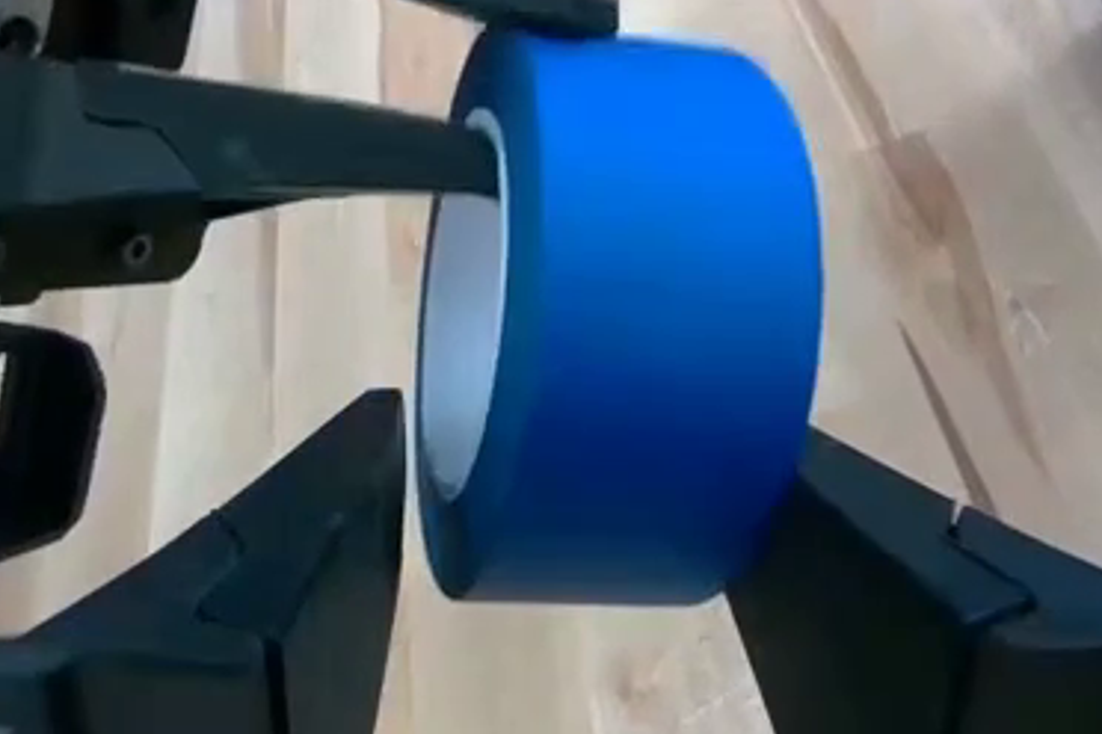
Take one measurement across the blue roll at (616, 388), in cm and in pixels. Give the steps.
Real size ≈ 5.2 cm
Opposite edges: (602, 602), (639, 41)
Apparent size = √((639 − 602)² + (602 − 41)²) = 562 px
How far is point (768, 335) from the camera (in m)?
0.08
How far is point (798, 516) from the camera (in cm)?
8.0
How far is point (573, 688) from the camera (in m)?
0.21
